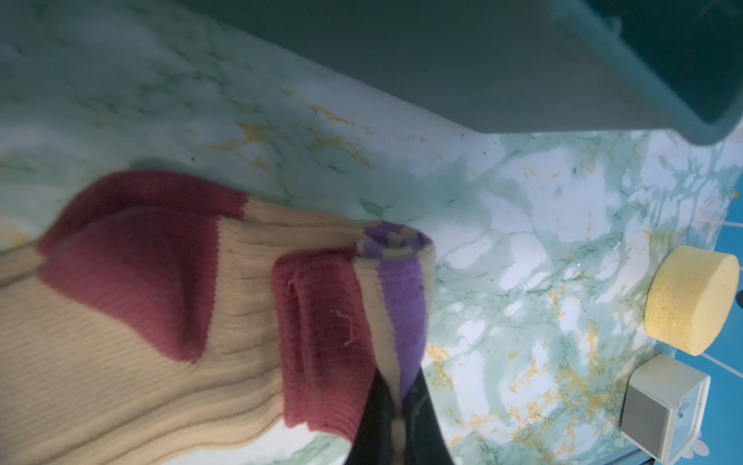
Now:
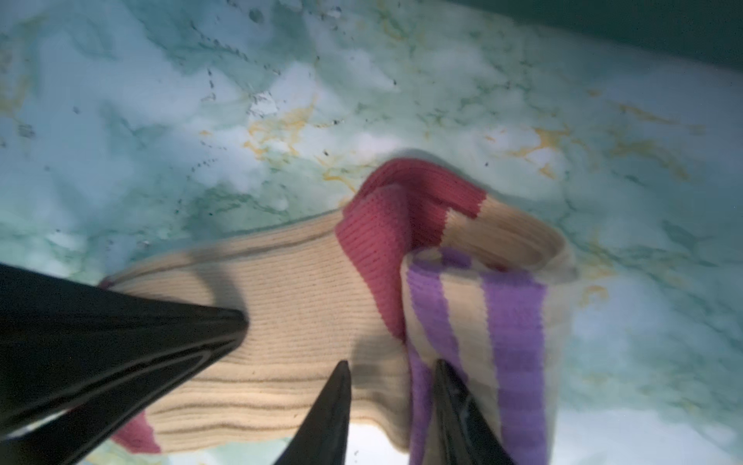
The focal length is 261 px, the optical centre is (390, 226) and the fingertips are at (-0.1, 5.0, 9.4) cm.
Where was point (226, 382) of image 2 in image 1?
out of view
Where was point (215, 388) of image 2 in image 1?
out of view
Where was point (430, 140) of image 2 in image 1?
[105, 131]
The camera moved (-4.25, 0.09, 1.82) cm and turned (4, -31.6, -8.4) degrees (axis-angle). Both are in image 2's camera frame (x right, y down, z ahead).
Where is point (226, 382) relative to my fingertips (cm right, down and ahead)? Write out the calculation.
In image 1: out of view, so can't triangulate
Depth ~ 11.3 cm
Right of the camera ~ -7.2 cm
Down from the camera ~ 6.4 cm
From the fingertips = (right, down, depth) - fingertips = (-7.2, 6.4, 11.3) - (-0.1, 5.0, 9.4) = (-7.1, 1.4, 1.9) cm
Would closing now pinch that exact spot? no
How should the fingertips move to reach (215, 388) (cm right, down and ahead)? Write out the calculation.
In image 1: out of view, so can't triangulate
Depth ~ 11.5 cm
Right of the camera ~ -7.8 cm
Down from the camera ~ 6.7 cm
From the fingertips = (right, down, depth) - fingertips = (-7.8, 6.7, 11.5) - (-0.1, 5.0, 9.4) = (-7.7, 1.7, 2.1) cm
Would closing now pinch that exact spot? no
